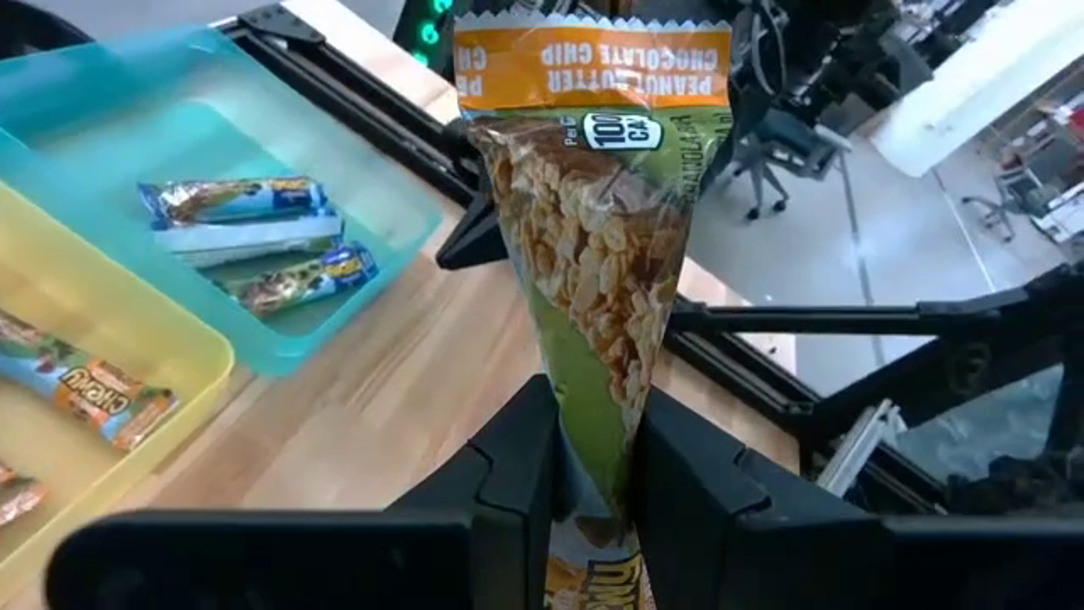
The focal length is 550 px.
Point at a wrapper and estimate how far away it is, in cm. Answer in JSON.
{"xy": [122, 405], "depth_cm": 30.3}
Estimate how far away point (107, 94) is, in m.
0.406
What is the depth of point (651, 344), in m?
0.078
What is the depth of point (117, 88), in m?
0.411
